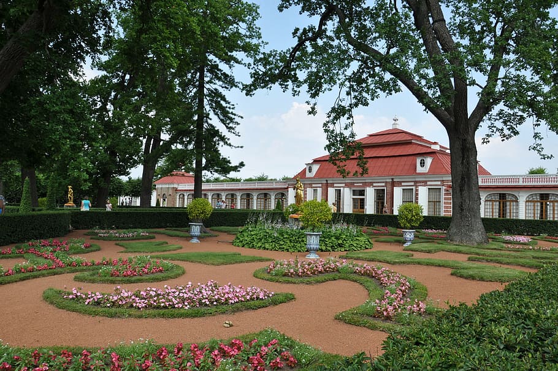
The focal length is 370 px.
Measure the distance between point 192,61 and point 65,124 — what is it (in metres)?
9.01

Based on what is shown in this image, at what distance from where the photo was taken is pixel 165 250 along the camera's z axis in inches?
477

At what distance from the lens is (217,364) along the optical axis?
353cm

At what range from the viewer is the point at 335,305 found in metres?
6.00

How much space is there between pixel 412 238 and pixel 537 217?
16253 mm

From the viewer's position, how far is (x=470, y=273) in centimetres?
835

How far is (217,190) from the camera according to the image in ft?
152

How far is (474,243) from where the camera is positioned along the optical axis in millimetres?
14773

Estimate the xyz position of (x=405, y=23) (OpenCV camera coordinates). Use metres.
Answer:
(4.88, -6.25, 14.39)

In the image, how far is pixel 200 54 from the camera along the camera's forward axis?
1695 centimetres

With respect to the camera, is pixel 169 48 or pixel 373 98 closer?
pixel 169 48

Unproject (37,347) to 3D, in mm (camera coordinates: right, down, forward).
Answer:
(-2617, 1752, 4047)

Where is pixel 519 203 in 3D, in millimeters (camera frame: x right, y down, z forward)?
(16921, 1272, 26234)

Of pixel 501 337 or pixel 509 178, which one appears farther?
pixel 509 178

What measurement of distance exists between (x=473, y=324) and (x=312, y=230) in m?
9.23

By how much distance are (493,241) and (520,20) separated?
29.3 feet

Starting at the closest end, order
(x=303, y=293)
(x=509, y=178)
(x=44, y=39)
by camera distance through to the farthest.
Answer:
(x=303, y=293)
(x=44, y=39)
(x=509, y=178)

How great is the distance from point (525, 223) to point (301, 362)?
2191 cm

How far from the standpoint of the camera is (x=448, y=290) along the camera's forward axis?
23.3 ft

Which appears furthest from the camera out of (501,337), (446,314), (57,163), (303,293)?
(57,163)

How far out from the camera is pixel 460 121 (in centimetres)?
1521

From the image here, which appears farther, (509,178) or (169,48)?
(509,178)

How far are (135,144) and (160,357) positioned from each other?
52.3 ft
